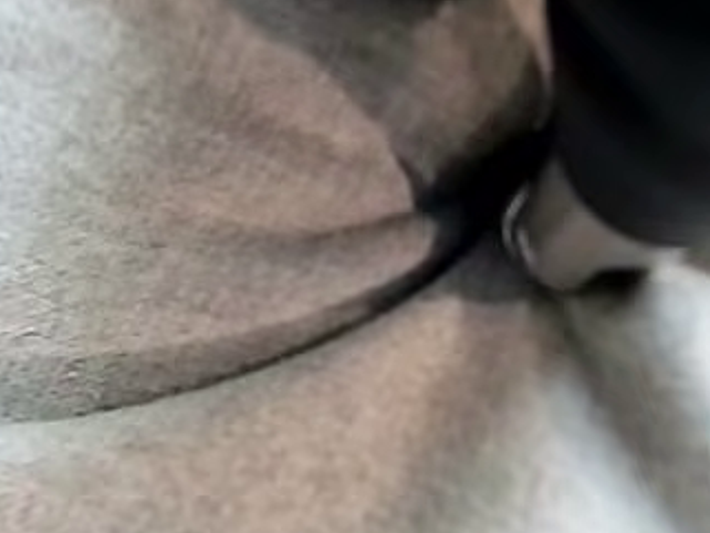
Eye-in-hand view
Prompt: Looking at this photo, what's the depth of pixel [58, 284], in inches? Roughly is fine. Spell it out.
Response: four inches

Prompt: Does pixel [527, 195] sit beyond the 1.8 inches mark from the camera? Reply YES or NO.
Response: YES

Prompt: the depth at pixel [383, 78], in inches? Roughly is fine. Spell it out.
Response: four inches

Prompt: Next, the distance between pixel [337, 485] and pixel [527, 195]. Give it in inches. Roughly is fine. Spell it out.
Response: two inches

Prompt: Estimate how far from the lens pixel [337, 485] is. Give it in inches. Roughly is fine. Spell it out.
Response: four inches

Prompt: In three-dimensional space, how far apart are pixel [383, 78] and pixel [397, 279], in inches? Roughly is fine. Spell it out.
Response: one inch

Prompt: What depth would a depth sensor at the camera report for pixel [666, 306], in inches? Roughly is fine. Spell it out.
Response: four inches

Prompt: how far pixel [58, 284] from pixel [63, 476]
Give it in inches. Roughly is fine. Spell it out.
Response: one inch

